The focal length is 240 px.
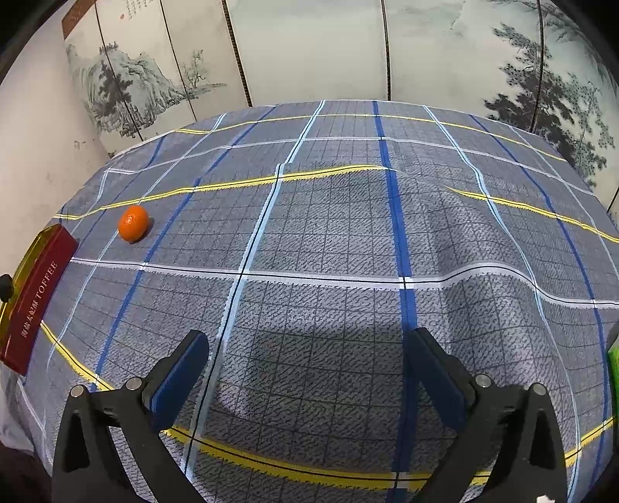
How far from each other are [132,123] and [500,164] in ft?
5.72

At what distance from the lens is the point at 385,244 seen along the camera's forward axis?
0.15 metres

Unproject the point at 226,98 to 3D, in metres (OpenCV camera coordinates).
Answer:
(-0.331, -0.669, 0.761)

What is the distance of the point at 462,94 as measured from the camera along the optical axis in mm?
466

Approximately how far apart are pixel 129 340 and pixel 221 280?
8.7 centimetres

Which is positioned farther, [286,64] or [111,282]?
[286,64]

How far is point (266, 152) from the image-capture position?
0.27m

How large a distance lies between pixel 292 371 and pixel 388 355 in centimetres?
4.9

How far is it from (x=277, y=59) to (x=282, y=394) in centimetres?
86.8

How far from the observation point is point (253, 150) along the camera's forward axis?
280 millimetres

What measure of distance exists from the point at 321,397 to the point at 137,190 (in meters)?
0.38

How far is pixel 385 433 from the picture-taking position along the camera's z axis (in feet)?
0.28

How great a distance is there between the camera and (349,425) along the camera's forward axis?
90 mm

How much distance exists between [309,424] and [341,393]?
0.86 inches

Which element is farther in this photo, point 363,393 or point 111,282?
point 111,282

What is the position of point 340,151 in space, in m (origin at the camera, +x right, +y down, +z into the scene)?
(0.036, -0.123, 0.243)

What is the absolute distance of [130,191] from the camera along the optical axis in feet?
0.96

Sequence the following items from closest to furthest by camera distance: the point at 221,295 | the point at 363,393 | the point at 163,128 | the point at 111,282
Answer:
the point at 363,393 < the point at 221,295 < the point at 111,282 < the point at 163,128

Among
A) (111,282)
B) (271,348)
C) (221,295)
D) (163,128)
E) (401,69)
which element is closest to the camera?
(271,348)

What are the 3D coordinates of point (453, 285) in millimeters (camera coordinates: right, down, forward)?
(83, 13, 117)

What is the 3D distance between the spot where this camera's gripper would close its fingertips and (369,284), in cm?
4.2

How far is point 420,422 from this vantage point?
8.4 centimetres

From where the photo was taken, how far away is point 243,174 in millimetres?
240

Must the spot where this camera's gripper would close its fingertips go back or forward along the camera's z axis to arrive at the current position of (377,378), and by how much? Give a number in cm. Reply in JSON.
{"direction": "back", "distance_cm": 2.7}

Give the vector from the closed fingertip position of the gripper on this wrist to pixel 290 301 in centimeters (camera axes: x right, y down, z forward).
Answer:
(-1.1, -1.4, 0.7)

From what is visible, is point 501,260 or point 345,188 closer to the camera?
point 501,260

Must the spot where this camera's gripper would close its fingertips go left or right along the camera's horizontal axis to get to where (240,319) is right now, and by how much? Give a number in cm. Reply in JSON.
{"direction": "left", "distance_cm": 4.1}
